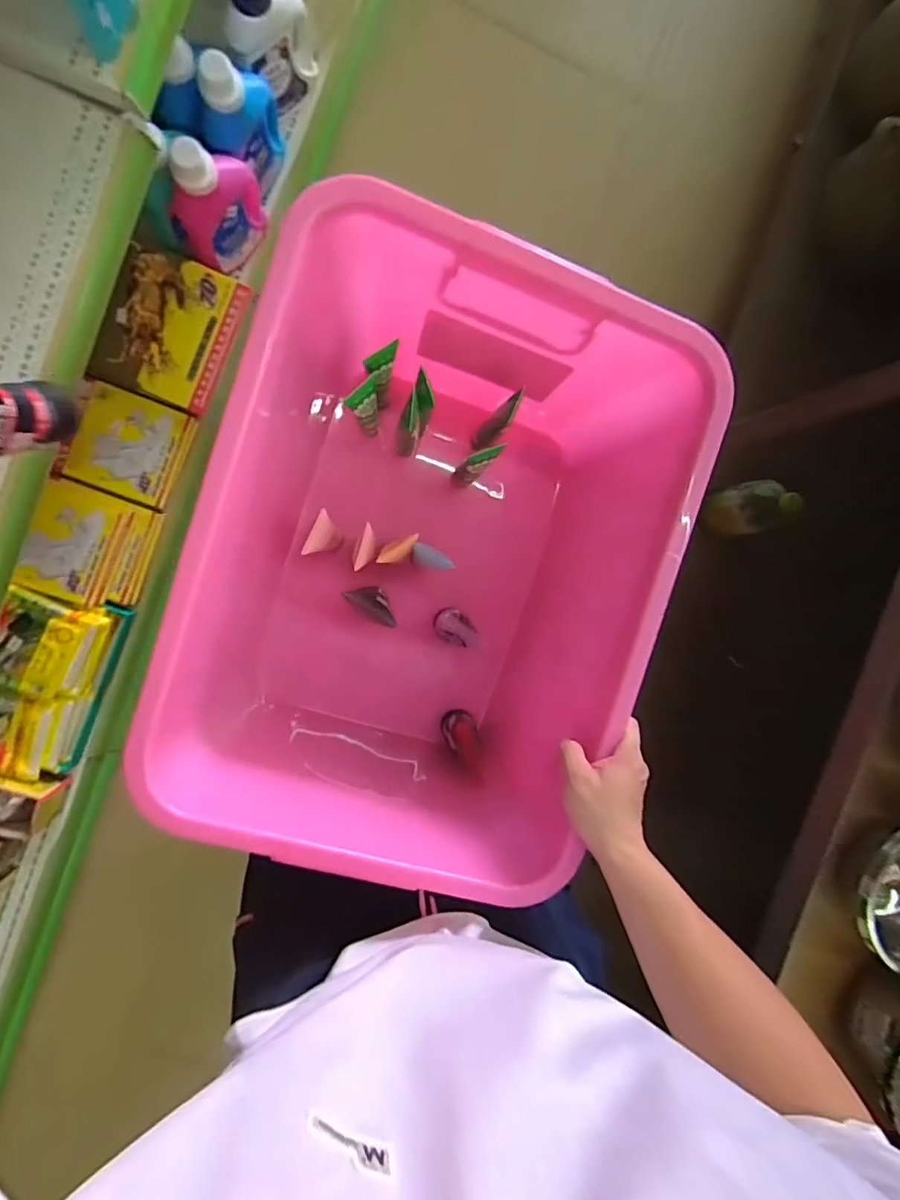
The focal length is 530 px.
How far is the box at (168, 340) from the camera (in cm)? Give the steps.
Edge pixels: (194, 261), (145, 397)
Physical size ≈ 24.3 cm
Apparent size = √((194 − 145)² + (397 − 261)²) = 145 px
Distance = focal length × physical size ÷ apparent size = 530 × 24.3 ÷ 145 = 88.8 cm
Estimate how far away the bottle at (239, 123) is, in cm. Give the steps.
Edge pixels: (206, 49), (265, 197)
Physical size ≈ 24.3 cm
Apparent size = √((265 − 206)² + (197 − 49)²) = 159 px
Distance = focal length × physical size ÷ apparent size = 530 × 24.3 ÷ 159 = 81.0 cm
